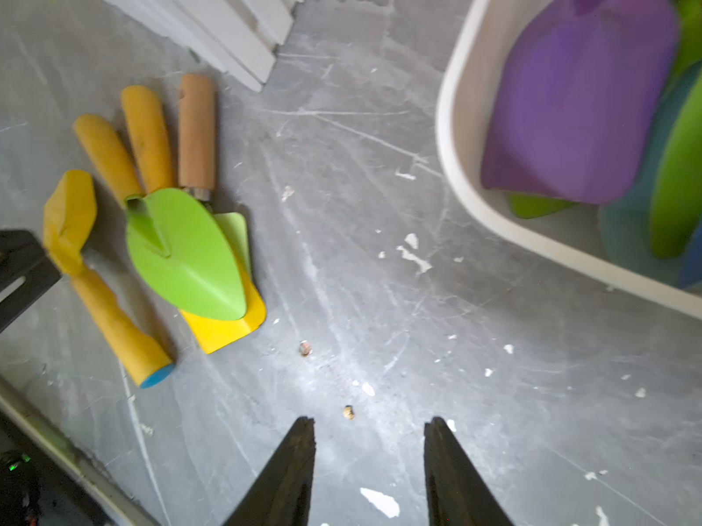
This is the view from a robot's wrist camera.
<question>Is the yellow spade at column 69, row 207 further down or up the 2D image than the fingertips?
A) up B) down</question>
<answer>A</answer>
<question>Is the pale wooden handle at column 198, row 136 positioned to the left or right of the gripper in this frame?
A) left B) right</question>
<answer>A</answer>
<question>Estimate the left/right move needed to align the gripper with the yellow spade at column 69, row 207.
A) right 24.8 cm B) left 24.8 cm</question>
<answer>B</answer>
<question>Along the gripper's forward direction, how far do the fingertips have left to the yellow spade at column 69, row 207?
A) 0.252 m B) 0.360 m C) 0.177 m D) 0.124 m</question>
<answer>C</answer>
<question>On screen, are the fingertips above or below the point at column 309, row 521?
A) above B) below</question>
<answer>A</answer>
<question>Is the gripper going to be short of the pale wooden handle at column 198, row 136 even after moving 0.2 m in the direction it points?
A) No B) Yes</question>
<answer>A</answer>
